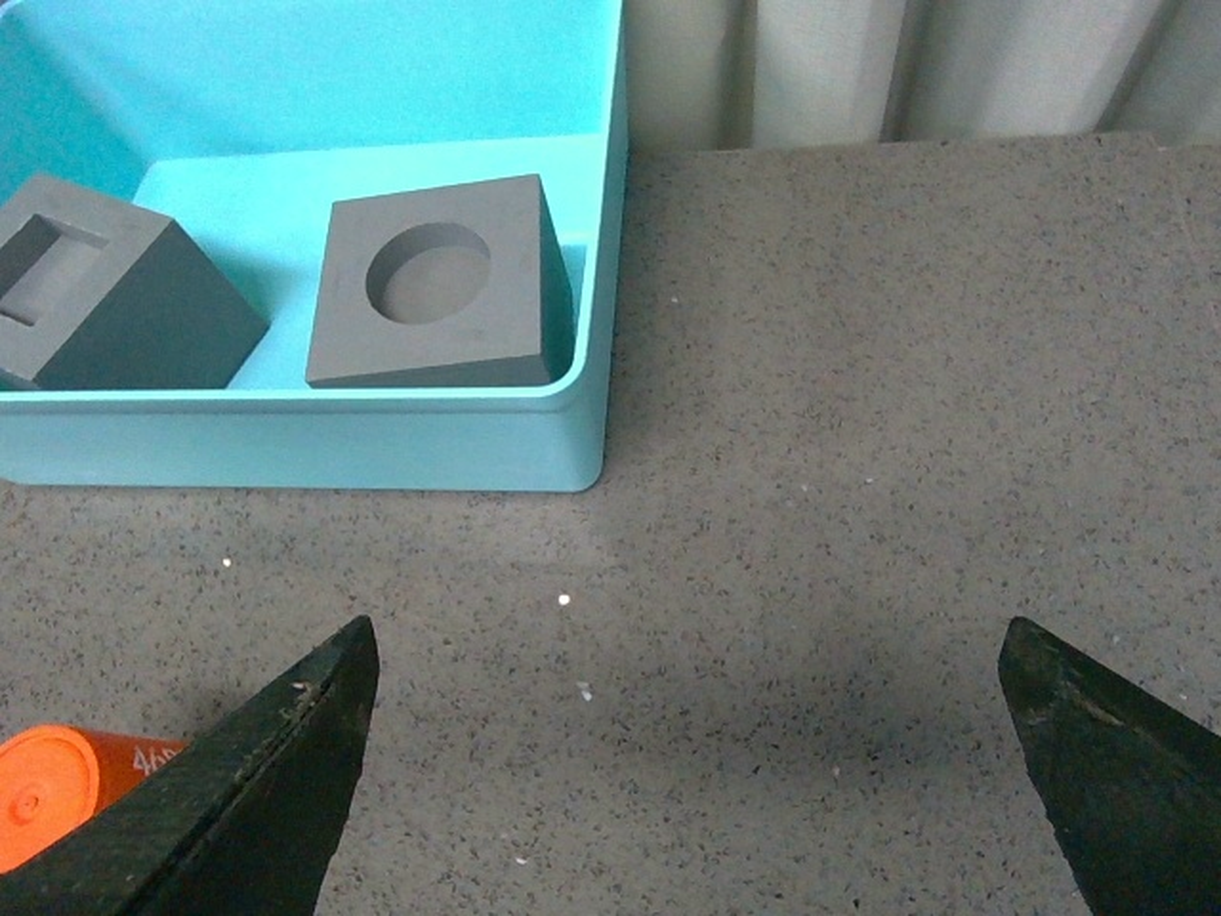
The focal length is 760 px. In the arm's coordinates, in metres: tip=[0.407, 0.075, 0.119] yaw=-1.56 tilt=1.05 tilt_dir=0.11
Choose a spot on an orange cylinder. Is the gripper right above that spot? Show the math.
Orange cylinder: pixel (62, 771)
Where the gripper would land: (719, 805)
Gap right in the picture ≈ -0.197 m
Gap up in the picture ≈ 0.000 m
Picture right, in the arm's axes = (cos(yaw), sin(yaw)) = (cos(-1.56), sin(-1.56)) = (0.011, -1.000)
Picture up, in the arm's axes = (-sin(yaw), cos(yaw)) = (1.000, 0.011)
Move = gap right * picture right + gap up * picture up = -0.197 * (0.011, -1.000) + 0.000 * (1.000, 0.011) = (-0.002, 0.197) m
Goal = tip + move = (0.407, 0.075) + (-0.002, 0.197) = (0.405, 0.272) m
Distance to move = sqrt((-0.002)^2 + 0.197^2) = 0.197 m
Lined up (within 0.02 m)? 0.197 >= 0.02, so no
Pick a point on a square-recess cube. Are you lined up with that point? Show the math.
Square-recess cube: pixel (117, 304)
Where the gripper would land: (719, 805)
Gap right in the picture ≈ -0.238 m
Gap up in the picture ≈ 0.184 m
Picture right, in the arm's axes = (cos(yaw), sin(yaw)) = (cos(-1.56), sin(-1.56)) = (0.011, -1.000)
Picture up, in the arm's axes = (-sin(yaw), cos(yaw)) = (1.000, 0.011)
Move = gap right * picture right + gap up * picture up = -0.238 * (0.011, -1.000) + 0.184 * (1.000, 0.011) = (0.181, 0.240) m
Goal = tip + move = (0.407, 0.075) + (0.181, 0.240) = (0.588, 0.315) m
Distance to move = sqrt(0.181^2 + 0.240^2) = 0.301 m
Lined up (within 0.02 m)? 0.301 >= 0.02, so no
